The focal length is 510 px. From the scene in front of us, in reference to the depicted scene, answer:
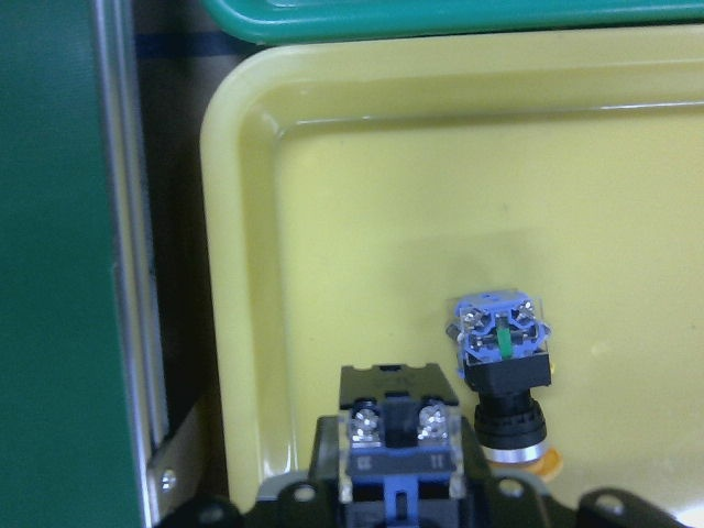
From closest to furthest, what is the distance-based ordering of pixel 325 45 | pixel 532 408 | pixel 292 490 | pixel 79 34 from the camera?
pixel 292 490 < pixel 79 34 < pixel 325 45 < pixel 532 408

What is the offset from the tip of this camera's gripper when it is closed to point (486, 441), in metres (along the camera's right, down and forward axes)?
(0.043, 0.016, 0.052)

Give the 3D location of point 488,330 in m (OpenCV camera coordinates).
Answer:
(0.054, 0.026, 0.204)

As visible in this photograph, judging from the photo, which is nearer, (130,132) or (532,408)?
(130,132)

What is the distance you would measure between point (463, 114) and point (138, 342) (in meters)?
0.154

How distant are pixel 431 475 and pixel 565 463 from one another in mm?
151

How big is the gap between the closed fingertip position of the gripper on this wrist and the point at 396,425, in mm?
37

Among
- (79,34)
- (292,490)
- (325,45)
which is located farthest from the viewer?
(325,45)

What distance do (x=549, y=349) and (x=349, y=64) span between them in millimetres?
151

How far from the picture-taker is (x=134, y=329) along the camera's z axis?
159mm

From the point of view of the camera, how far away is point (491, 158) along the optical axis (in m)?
0.221

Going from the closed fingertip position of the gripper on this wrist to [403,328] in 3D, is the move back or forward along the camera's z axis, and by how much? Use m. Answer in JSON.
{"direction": "forward", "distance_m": 0.069}

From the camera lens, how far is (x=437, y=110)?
0.212 metres

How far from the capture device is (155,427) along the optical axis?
17.1 cm

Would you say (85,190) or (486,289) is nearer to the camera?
(85,190)

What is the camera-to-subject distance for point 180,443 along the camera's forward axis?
190 mm

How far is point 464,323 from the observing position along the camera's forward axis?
0.673 ft

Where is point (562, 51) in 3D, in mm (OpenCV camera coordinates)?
(77, -79, 189)

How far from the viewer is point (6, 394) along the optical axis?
0.157 metres

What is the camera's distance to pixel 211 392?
0.232 meters

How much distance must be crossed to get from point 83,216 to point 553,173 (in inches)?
7.20

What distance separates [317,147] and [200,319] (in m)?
0.092

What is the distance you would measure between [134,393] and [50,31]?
0.359 feet

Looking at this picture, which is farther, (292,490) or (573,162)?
(573,162)

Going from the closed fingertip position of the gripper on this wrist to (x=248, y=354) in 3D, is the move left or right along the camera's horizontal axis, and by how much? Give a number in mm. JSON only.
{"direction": "left", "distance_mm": 53}

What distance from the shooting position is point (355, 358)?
0.231 metres

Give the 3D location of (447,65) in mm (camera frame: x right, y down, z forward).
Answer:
(34, -73, 189)
